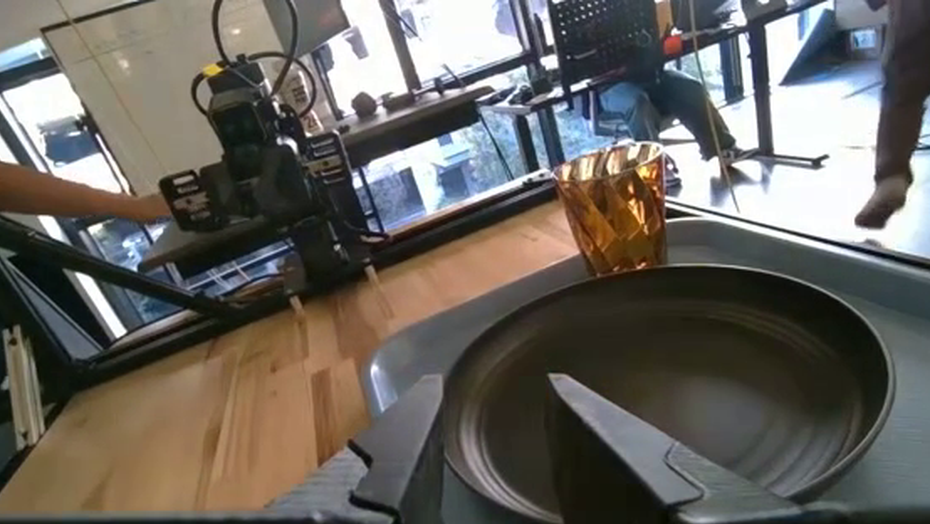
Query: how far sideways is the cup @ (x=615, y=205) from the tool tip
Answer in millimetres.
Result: 129 right
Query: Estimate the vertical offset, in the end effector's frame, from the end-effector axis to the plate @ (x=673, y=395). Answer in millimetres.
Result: 114 down
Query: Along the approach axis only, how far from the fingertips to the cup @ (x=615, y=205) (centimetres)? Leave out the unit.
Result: 35.9
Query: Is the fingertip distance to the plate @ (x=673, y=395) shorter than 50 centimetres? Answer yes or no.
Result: Yes
